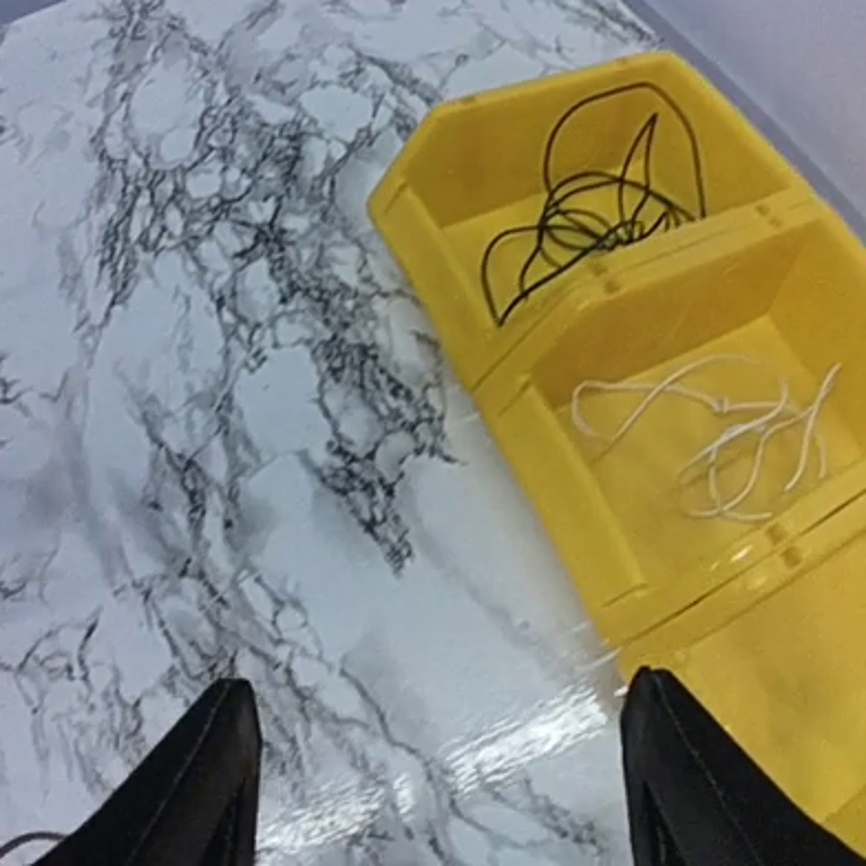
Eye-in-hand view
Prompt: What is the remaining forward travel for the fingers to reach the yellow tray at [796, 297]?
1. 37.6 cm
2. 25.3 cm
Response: 2

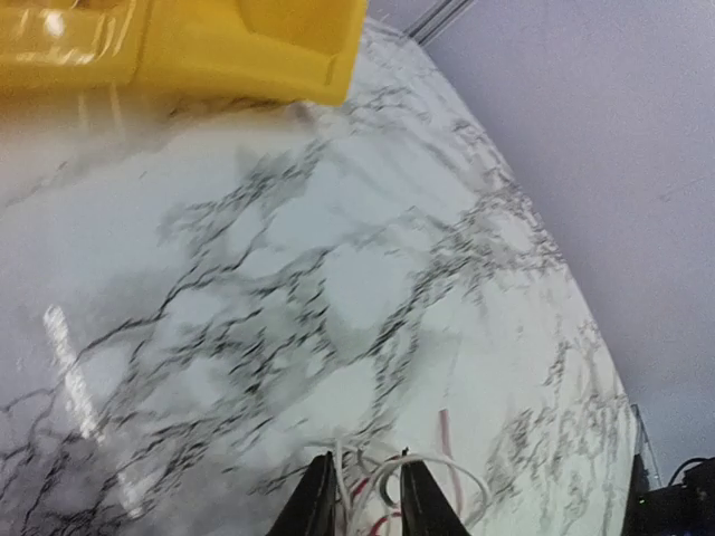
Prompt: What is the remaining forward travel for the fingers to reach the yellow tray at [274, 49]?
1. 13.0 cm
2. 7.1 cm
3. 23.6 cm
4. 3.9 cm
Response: 1

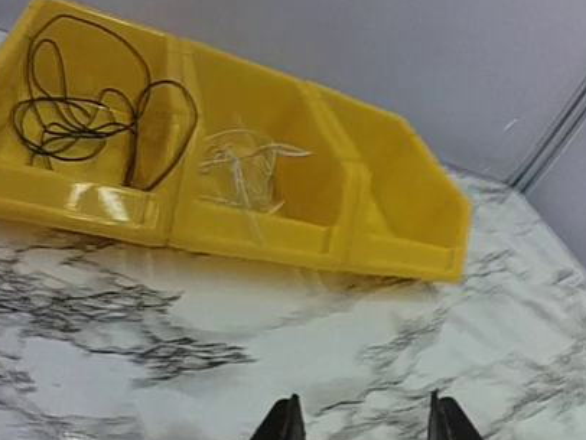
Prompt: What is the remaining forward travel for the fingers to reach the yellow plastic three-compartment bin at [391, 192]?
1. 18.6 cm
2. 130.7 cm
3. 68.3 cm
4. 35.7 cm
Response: 4

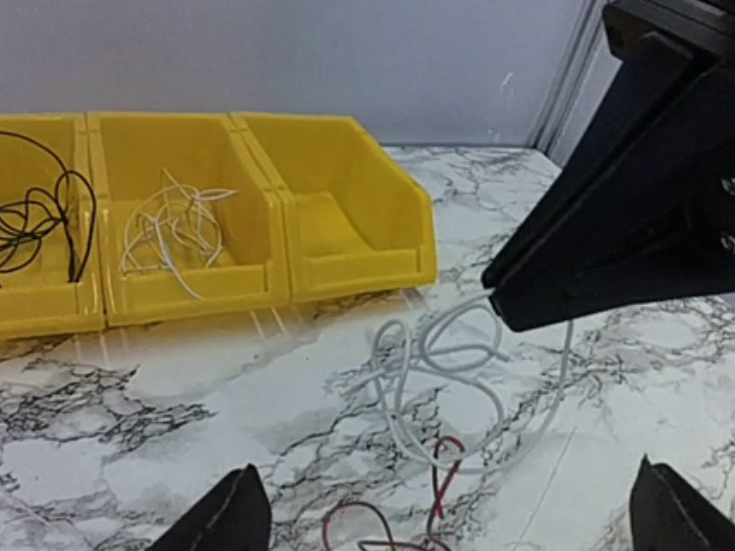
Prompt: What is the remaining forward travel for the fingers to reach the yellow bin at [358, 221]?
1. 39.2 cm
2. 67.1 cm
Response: 1

